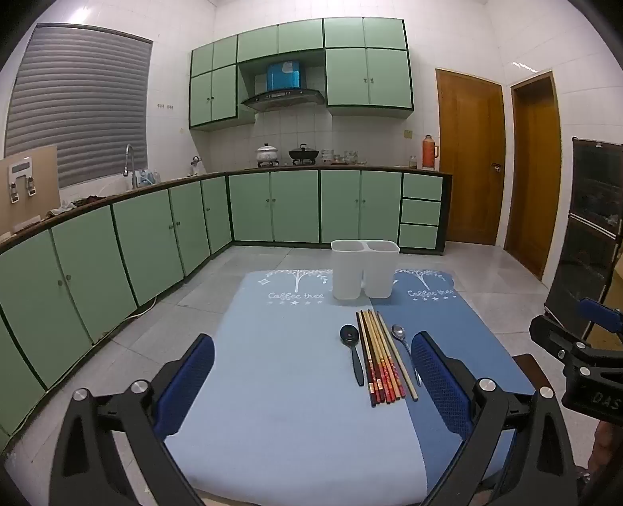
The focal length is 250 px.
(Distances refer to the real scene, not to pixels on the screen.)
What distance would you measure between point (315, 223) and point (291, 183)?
439 millimetres

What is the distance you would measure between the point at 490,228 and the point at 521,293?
1.27 m

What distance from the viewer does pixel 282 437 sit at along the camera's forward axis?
0.24 metres

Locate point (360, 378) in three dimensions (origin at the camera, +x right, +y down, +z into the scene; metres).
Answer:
(0.075, 0.192, 0.334)

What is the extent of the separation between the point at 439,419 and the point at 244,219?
2415 mm

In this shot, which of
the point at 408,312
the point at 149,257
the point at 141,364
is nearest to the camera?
the point at 408,312

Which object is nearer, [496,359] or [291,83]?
[496,359]

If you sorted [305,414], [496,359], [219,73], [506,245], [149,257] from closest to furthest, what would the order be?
[305,414], [496,359], [149,257], [219,73], [506,245]

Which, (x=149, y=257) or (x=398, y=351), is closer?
(x=398, y=351)

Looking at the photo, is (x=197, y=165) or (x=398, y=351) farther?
(x=197, y=165)

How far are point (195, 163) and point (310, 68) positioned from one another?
65.85 inches

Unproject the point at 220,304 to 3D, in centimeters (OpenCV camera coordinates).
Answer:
(-58.3, 32.7, 145.8)

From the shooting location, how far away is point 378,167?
6.519ft

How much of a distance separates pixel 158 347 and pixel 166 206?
3.149ft

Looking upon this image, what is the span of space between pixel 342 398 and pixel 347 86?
232.3 centimetres

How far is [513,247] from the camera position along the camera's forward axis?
7.255ft

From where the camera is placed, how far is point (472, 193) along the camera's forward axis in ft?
7.57

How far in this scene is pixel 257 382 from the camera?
33.5 centimetres

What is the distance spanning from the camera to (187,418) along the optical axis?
253 millimetres

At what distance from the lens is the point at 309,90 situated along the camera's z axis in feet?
6.23

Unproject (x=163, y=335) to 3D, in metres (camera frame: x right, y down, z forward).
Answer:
(-0.841, 0.459, 1.144)

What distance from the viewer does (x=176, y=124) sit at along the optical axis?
2072 mm

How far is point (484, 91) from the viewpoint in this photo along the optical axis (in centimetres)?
180.6
